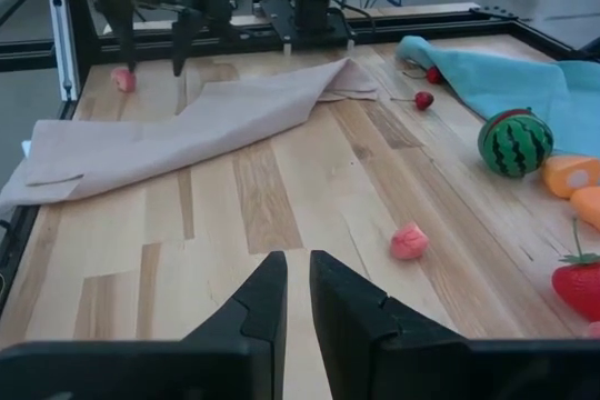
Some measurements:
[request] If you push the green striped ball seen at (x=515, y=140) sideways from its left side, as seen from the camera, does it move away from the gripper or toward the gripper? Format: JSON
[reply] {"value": "away from the gripper"}
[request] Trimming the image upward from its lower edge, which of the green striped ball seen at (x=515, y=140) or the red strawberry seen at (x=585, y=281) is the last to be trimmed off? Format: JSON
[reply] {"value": "the green striped ball"}
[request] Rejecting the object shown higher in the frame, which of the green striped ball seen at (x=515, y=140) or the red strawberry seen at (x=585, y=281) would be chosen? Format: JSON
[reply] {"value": "the red strawberry"}
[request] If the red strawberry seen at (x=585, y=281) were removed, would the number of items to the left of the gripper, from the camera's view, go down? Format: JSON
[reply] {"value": "no"}
